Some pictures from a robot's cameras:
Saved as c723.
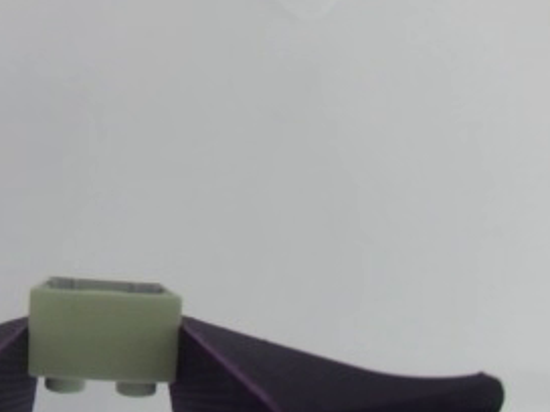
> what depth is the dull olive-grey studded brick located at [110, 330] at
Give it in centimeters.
8.6cm
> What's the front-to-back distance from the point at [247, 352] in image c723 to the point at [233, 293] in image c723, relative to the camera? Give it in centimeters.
10.9cm
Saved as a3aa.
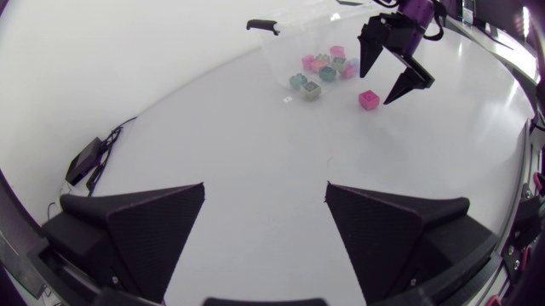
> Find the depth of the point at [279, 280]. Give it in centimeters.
21.4cm
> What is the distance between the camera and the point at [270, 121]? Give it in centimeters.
41.1cm
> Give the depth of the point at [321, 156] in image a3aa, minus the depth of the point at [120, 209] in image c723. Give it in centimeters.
15.1cm
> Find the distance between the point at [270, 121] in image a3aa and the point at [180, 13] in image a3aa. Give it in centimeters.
49.9cm
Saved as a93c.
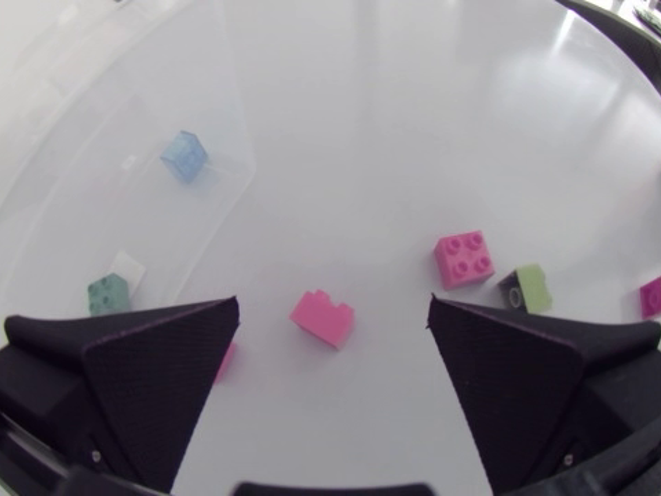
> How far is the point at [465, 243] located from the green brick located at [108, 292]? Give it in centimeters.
26.0cm
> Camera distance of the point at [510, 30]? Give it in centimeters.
33.0cm
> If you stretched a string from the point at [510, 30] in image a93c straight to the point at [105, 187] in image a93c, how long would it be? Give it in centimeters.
58.4cm
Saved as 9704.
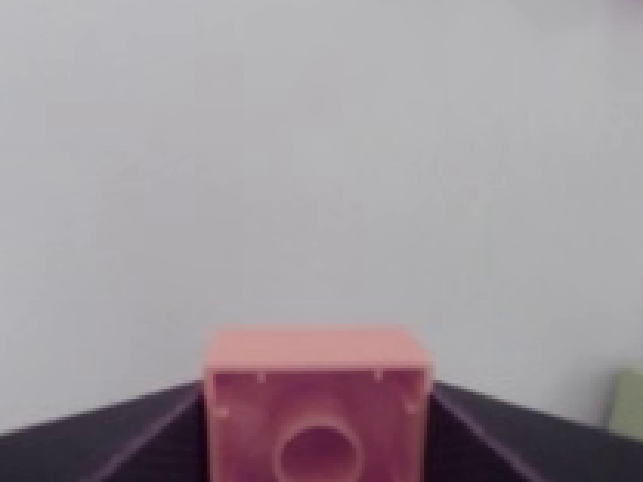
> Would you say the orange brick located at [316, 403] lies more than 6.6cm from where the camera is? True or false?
True
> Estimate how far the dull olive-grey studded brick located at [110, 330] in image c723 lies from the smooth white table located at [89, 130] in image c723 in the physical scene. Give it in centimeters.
11.3cm
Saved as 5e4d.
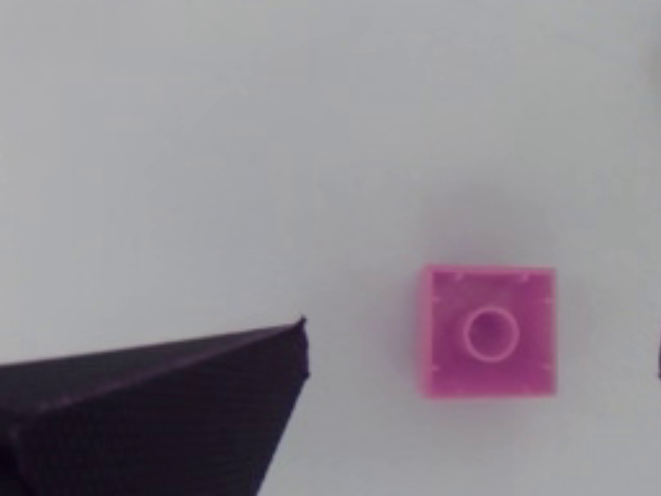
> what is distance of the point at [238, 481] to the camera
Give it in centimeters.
8.6cm
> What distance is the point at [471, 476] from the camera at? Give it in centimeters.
14.6cm
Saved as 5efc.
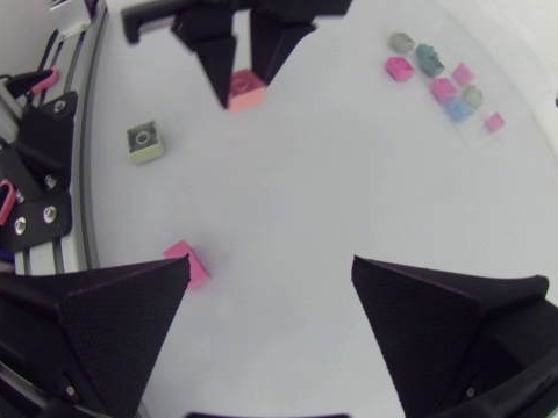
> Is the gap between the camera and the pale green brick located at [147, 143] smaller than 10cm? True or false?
False
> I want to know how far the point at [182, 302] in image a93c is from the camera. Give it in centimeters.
20.9cm
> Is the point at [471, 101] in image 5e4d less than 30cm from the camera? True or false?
True
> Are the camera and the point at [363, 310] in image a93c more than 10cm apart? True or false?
True
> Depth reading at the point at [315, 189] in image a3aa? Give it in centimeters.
28.9cm
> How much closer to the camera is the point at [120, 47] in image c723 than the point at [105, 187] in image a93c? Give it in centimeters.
7.4cm
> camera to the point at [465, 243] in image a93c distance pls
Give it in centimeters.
19.0cm
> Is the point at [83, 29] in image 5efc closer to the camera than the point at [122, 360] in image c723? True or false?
False
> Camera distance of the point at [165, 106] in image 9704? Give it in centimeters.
14.5cm
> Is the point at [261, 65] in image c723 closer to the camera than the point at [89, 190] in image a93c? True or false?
True
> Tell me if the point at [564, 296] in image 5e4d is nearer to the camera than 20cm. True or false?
True
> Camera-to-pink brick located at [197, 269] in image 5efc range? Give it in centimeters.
17.6cm
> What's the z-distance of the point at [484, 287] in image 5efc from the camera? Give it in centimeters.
4.6cm
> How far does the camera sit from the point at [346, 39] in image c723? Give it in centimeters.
24.8cm
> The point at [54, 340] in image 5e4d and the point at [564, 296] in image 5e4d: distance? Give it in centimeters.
14.4cm
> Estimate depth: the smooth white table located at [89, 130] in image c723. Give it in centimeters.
17.4cm
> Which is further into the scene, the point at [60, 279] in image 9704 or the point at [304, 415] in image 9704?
The point at [60, 279] in image 9704
